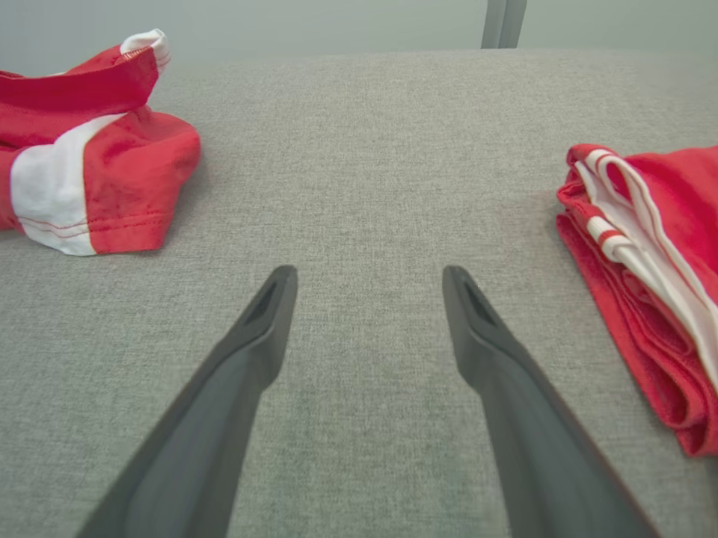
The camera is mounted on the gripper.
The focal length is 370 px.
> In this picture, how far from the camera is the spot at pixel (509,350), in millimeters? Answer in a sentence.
The distance from the camera to the spot at pixel (509,350) is 79 millimeters.
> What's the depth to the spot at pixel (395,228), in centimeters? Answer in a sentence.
From the lens, the spot at pixel (395,228) is about 18 centimeters away.
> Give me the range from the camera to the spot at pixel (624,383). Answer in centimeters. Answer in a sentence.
The spot at pixel (624,383) lies at roughly 13 centimeters from the camera.
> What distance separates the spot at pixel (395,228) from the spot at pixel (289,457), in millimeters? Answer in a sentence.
As the crow flies, the spot at pixel (395,228) to the spot at pixel (289,457) is 110 millimeters.
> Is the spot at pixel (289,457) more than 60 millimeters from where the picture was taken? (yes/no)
yes
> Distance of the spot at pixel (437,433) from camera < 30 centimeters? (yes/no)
yes
